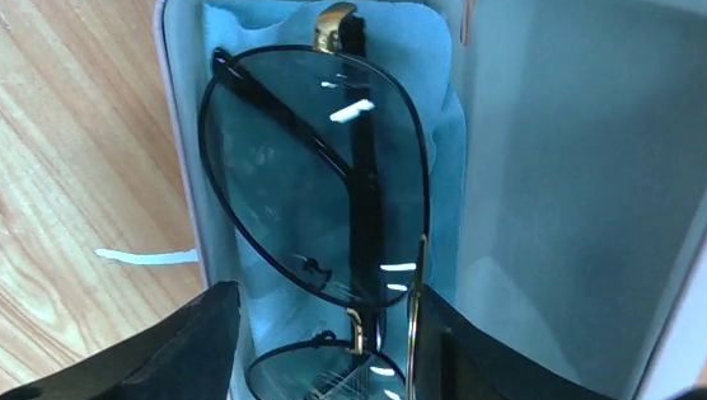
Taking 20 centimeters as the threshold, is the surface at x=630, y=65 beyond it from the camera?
no
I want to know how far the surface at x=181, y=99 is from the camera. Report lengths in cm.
12.2 centimeters
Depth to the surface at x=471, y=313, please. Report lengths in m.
0.153 meters
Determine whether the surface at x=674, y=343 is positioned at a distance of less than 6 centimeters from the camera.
no
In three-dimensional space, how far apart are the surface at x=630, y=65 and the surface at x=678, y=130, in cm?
1.3 centimeters
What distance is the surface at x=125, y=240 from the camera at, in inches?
5.7 inches
